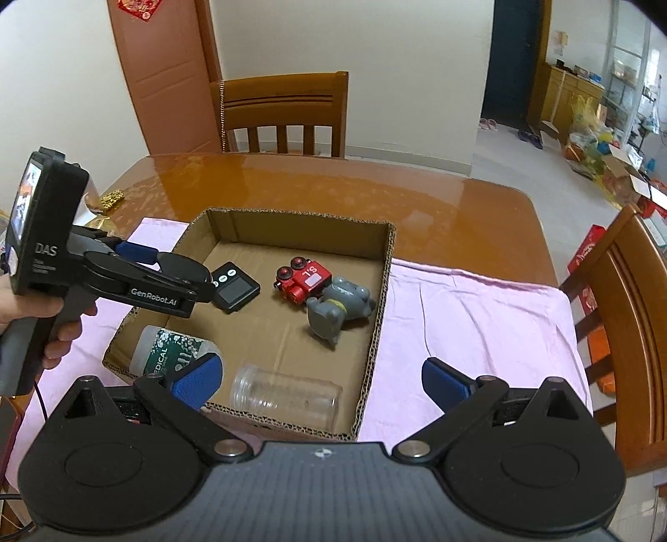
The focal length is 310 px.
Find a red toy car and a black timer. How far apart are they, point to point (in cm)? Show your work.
Red toy car: pixel (299, 281), depth ≈ 33.8 cm
Black timer: pixel (234, 287), depth ≈ 35.9 cm
Gap across the image ≈ 8.0 cm
Depth gap = 35.9 − 33.8 = 2.1 cm
Straight-line distance = √(gap across the image² + depth gap²) = √(8.0² + 2.1²) = 8.3 cm
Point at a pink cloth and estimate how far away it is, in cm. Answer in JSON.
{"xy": [512, 332], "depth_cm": 31.8}
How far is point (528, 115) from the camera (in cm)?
265.8
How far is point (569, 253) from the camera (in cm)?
140.6
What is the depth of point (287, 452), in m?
0.055
